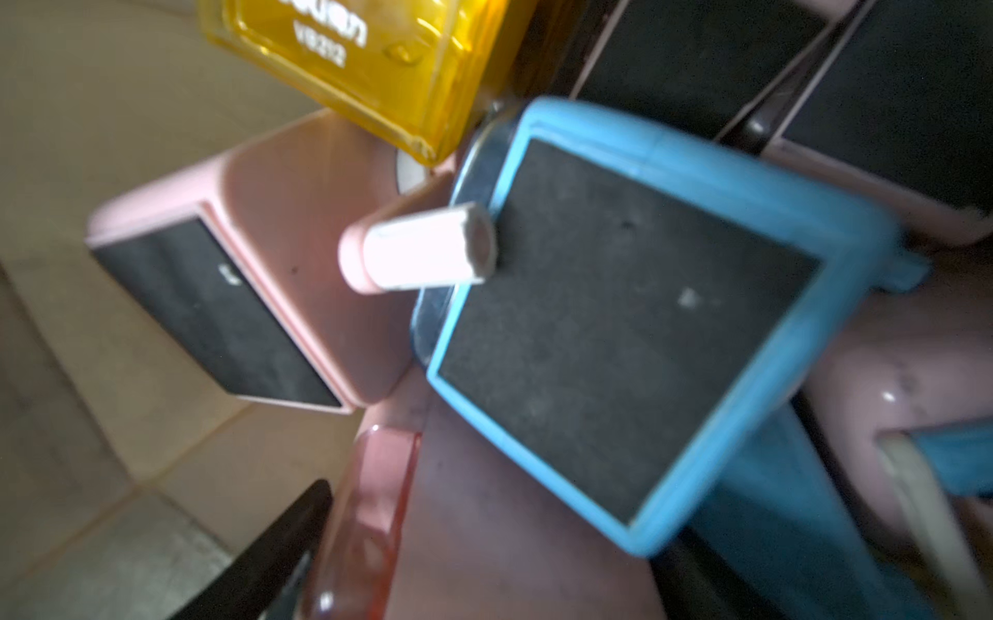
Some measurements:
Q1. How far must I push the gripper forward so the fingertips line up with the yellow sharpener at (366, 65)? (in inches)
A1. Close to 0.6 inches.

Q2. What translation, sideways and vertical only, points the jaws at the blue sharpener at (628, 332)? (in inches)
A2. Correction is 0.9 inches to the right and 2.4 inches up.

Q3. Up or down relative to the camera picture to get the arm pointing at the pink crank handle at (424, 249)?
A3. It has to go up to point at the pink crank handle at (424, 249).

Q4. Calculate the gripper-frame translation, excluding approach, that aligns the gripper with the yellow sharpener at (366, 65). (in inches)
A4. Correction is 0.9 inches to the left and 3.8 inches up.

